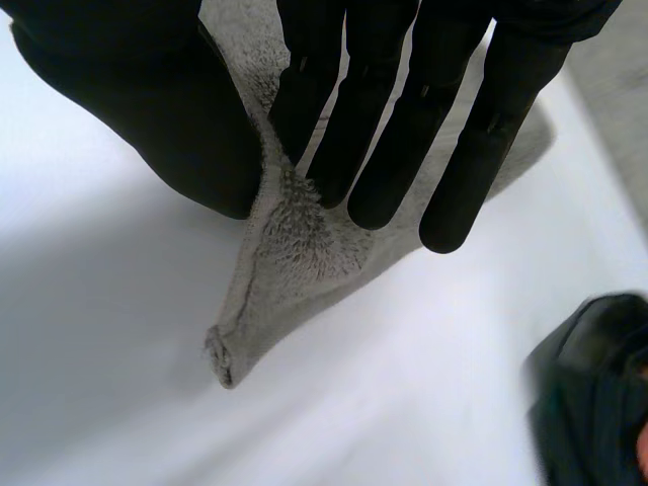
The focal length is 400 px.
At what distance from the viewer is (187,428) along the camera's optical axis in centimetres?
17.1

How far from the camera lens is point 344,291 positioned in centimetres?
23.4

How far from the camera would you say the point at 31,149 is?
0.173 m

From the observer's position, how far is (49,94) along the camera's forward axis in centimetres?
18.3

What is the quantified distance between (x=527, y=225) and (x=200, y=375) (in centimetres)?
32.5

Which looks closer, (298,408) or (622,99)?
(298,408)

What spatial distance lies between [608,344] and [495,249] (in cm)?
10.9

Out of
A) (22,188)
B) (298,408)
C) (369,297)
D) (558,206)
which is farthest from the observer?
(558,206)

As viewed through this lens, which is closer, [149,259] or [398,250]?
[149,259]

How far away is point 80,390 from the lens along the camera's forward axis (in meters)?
0.156

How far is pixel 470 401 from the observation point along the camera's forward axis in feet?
0.881

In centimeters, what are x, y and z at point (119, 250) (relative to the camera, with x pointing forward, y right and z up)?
(17.9, -9.0, -0.5)

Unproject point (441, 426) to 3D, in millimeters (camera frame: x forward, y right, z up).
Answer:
(249, 76, -117)

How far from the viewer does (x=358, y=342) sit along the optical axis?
0.233 m

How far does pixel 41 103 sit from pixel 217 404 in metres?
0.159

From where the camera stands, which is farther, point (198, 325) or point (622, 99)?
point (622, 99)

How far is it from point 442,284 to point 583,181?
0.327 metres

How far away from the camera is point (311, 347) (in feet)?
0.707

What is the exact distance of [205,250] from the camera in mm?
200

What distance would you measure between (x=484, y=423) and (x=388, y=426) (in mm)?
87

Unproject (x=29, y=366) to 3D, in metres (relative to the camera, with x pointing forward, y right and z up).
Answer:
(0.150, -0.110, -0.048)

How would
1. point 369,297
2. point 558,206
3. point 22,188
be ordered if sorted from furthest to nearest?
point 558,206 → point 369,297 → point 22,188

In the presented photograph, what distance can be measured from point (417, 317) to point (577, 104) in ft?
1.604
